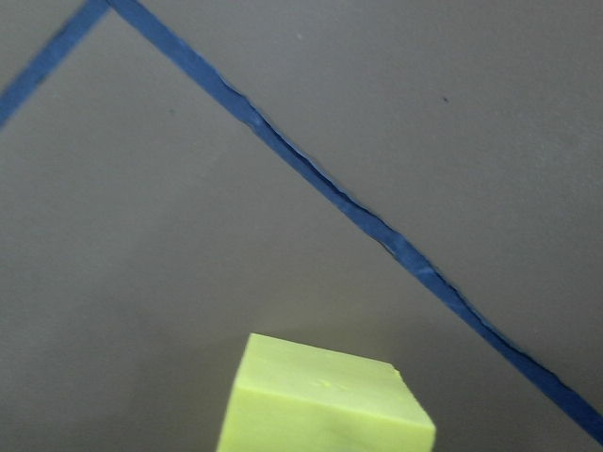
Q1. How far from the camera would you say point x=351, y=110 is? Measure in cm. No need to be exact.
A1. 19 cm

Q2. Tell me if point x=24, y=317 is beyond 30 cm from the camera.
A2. no

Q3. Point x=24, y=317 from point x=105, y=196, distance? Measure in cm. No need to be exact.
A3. 6 cm

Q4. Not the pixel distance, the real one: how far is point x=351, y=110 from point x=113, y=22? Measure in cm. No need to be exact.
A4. 11 cm

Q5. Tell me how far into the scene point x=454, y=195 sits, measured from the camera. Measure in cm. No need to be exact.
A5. 19 cm

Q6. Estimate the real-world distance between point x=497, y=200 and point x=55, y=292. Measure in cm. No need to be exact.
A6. 19 cm

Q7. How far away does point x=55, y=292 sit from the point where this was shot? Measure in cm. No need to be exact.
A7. 18 cm

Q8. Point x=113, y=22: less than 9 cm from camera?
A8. no

